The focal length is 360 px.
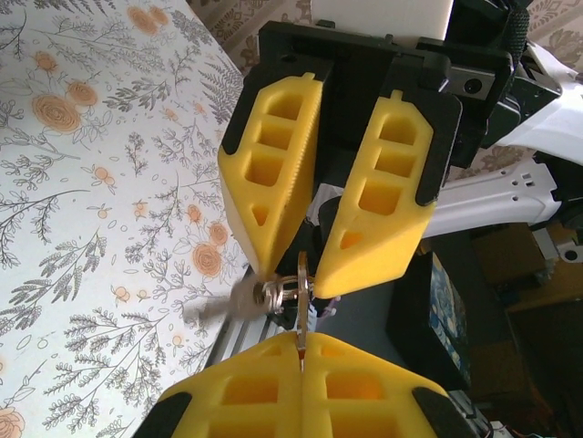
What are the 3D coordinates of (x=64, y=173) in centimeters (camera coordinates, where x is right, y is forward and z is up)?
(-20.3, 31.0, 4.0)

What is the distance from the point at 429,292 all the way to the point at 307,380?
0.700 meters

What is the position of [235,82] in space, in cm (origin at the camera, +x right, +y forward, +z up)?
(-9.9, 59.2, 22.9)

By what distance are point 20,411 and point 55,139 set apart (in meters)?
0.217

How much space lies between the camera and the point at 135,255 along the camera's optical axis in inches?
13.15

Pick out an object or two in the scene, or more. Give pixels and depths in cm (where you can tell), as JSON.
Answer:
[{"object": "box", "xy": [449, 306], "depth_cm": 76.7}, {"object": "small silver key", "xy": [301, 274]}]

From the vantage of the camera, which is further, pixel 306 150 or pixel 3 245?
pixel 3 245

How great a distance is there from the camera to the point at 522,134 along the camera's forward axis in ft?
0.871

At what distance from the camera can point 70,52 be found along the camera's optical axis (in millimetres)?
360

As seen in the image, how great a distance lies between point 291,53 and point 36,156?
0.894 ft

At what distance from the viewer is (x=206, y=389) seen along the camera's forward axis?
6.4 centimetres

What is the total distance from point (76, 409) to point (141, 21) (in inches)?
17.83

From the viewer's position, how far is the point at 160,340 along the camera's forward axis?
0.322m

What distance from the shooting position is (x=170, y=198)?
39.3 centimetres

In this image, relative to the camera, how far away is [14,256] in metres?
0.258

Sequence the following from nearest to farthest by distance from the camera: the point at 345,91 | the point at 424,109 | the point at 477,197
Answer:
the point at 424,109 → the point at 345,91 → the point at 477,197

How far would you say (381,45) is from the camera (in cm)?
12.5
